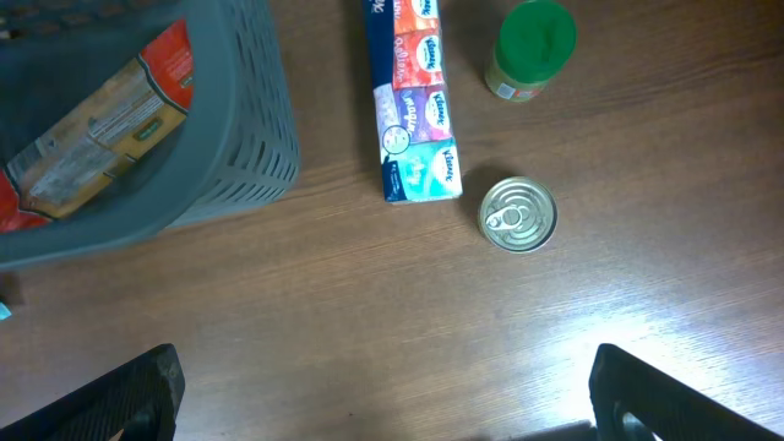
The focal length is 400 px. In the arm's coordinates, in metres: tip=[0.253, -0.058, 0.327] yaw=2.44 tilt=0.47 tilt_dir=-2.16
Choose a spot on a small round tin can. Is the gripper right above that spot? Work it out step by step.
Small round tin can: pixel (518, 212)
Going straight down, the gripper lands at: (407, 263)
Error right in the picture ≈ 0.111 m
Error up in the picture ≈ 0.055 m
Picture right, in the arm's axes = (cos(yaw), sin(yaw)) = (cos(2.44), sin(2.44)) = (-0.764, 0.645)
Picture up, in the arm's axes = (-sin(yaw), cos(yaw)) = (-0.645, -0.764)
Move = error right × picture right + error up × picture up = 0.111 × (-0.764, 0.645) + 0.055 × (-0.645, -0.764) = (-0.120, 0.030) m
Target = tip + move = (0.253, -0.058) + (-0.120, 0.030) = (0.133, -0.028) m
Distance to move = √((-0.120)² + 0.030²) = 0.124 m
Lined up (within 0.02 m)? 0.124 ≥ 0.02, so no
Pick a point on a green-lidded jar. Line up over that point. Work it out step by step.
Green-lidded jar: pixel (537, 38)
Going straight down, the gripper lands at: (407, 263)
Error right in the picture ≈ 0.113 m
Error up in the picture ≈ 0.204 m
Picture right, in the arm's axes = (cos(yaw), sin(yaw)) = (cos(2.44), sin(2.44)) = (-0.764, 0.645)
Picture up, in the arm's axes = (-sin(yaw), cos(yaw)) = (-0.645, -0.764)
Move = error right × picture right + error up × picture up = 0.113 × (-0.764, 0.645) + 0.204 × (-0.645, -0.764) = (-0.218, -0.083) m
Target = tip + move = (0.253, -0.058) + (-0.218, -0.083) = (0.035, -0.141) m
Distance to move = √((-0.218)² + (-0.083)²) = 0.233 m
Lined up before moving (within 0.02 m)? 0.233 ≥ 0.02, so no
